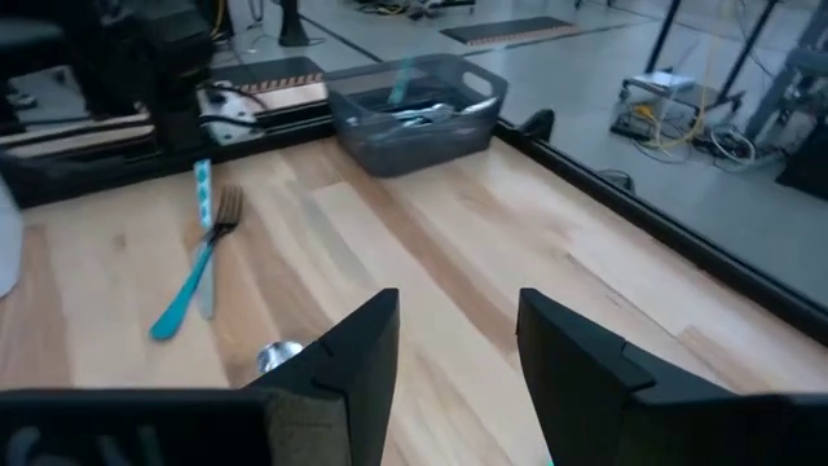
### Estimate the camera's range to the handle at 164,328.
Roughly 30.9 cm.

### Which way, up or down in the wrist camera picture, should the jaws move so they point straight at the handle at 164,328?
Down.

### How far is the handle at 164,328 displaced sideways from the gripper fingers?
Left: 20.2 cm.

